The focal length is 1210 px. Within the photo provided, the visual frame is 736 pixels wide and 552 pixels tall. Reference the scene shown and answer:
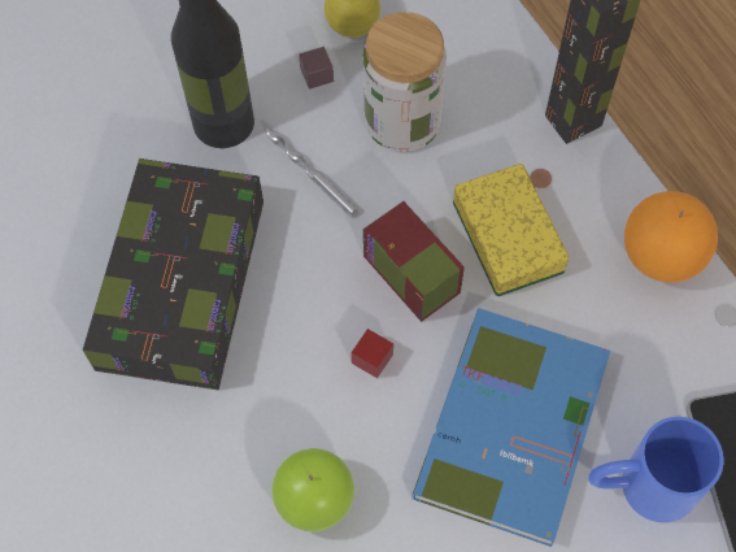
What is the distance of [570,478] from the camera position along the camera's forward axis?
101.4 centimetres

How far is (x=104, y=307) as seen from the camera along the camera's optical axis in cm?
105.1

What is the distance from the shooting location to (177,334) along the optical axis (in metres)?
1.039

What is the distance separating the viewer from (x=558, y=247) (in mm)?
1092

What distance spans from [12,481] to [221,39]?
1.360 ft

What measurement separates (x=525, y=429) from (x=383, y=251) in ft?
0.649

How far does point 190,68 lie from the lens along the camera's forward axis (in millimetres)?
1064

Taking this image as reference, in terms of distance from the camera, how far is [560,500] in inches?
39.60

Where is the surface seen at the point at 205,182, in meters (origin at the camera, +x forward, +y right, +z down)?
(1.103, -0.146, -0.084)

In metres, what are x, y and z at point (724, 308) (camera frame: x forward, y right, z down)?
(1.098, 0.327, 0.030)

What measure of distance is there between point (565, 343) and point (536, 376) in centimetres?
4.1

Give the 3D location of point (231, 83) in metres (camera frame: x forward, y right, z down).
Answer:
(1.093, -0.122, -0.172)

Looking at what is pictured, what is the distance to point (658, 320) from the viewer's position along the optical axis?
1.096 m

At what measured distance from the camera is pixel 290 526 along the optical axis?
1.018m

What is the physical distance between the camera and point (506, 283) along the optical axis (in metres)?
1.086
